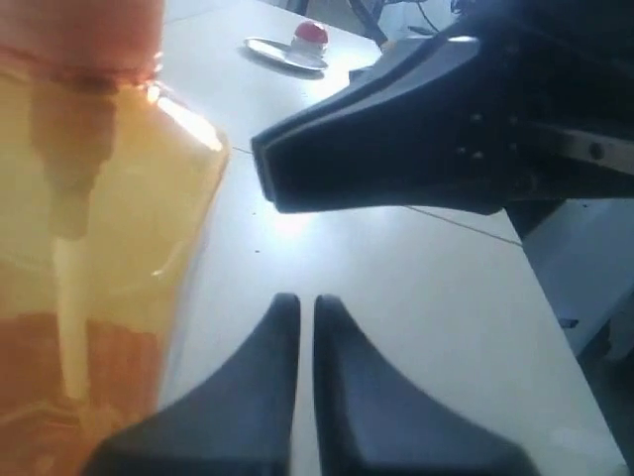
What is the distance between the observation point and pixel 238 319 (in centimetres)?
35.9

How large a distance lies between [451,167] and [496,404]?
0.277 meters

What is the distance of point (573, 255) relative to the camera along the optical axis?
1091mm

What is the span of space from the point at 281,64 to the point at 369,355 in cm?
99.7

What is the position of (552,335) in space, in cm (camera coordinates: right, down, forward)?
(22.0, 11.1, 45.7)

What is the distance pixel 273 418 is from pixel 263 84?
846mm

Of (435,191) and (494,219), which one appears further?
(494,219)

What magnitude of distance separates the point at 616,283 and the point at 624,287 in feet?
0.055

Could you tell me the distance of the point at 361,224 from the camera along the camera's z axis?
0.533m

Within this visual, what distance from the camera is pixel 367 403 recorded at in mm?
67

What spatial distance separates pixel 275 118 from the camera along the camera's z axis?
2.419ft

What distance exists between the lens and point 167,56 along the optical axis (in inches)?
32.99

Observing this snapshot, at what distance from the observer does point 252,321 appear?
36.1cm

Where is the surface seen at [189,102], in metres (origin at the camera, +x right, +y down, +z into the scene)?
(-0.176, -0.159, 0.686)

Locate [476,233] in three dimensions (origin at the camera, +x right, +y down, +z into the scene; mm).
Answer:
(198, 22, 597)

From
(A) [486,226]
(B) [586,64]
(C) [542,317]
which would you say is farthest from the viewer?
(A) [486,226]

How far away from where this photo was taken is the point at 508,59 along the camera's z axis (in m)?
0.140

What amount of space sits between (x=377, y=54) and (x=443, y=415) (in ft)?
4.989

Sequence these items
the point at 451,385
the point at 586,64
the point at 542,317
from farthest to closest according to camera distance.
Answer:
the point at 542,317 > the point at 451,385 > the point at 586,64

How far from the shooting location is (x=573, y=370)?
16.65 inches

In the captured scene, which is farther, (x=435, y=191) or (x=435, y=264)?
(x=435, y=264)

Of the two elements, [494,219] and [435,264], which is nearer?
[435,264]

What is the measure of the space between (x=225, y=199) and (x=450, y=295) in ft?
0.785
